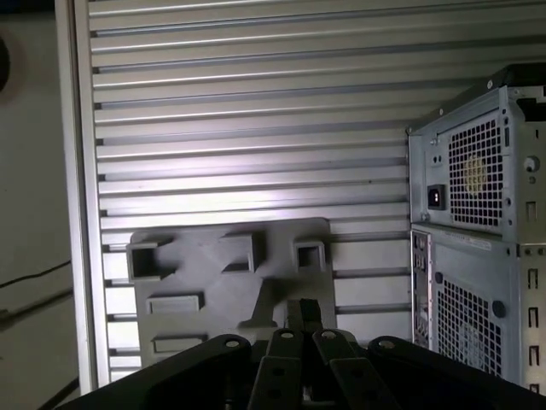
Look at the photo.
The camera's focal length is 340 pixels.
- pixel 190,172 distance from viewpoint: 0.37 m
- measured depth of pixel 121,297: 0.38 m
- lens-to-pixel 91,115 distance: 0.37 m
